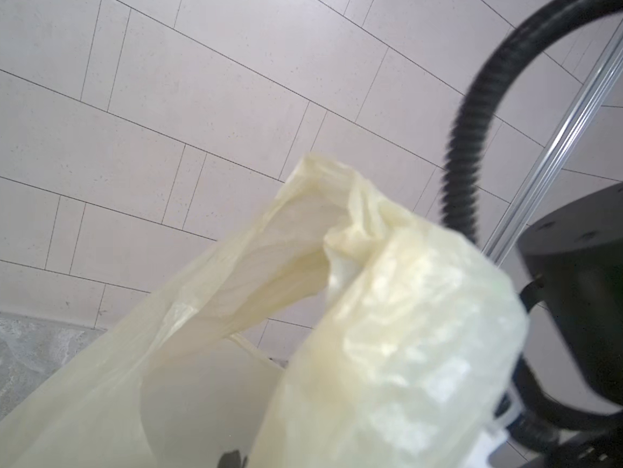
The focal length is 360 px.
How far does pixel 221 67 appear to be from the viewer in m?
0.545

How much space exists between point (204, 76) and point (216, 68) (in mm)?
22

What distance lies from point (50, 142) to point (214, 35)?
0.278m

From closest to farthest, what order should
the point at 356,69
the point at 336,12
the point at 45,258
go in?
the point at 45,258 → the point at 336,12 → the point at 356,69

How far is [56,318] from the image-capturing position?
0.525 metres

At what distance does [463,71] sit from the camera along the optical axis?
0.748 m

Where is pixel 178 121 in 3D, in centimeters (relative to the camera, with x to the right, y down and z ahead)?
(-20.7, -16.1, 53.6)

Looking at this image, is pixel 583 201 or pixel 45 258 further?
pixel 45 258

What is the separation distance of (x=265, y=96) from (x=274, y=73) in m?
0.035

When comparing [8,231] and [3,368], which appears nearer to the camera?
[3,368]

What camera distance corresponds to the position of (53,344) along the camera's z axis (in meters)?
0.456

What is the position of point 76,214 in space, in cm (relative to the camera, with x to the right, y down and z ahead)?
(-36.4, -2.8, 50.0)

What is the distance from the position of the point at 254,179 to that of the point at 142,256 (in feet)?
0.746

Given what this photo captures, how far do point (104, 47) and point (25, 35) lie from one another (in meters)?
0.096

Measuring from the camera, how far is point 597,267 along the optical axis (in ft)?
0.492

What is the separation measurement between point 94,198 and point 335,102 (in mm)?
425

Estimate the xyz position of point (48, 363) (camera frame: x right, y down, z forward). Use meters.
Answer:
(-0.360, 0.165, 0.424)

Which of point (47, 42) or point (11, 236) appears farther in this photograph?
point (11, 236)

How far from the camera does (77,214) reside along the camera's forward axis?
1.639 ft

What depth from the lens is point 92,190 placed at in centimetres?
50.2

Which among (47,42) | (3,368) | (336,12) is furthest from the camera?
(336,12)

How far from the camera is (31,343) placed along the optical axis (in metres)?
0.439

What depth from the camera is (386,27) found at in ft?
2.134
